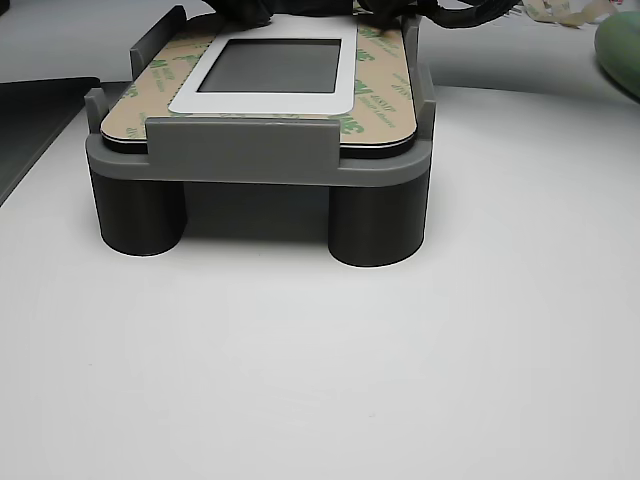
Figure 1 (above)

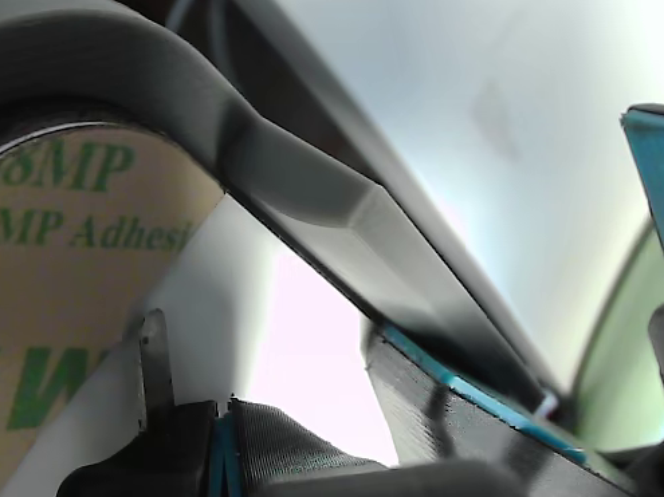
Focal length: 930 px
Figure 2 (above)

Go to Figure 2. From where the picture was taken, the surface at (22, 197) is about 87 millimeters away.
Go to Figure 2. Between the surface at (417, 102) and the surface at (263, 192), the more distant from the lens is the surface at (417, 102).
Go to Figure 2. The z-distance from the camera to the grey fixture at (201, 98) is 107 millimeters.
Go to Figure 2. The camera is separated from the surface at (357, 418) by 157 millimeters.
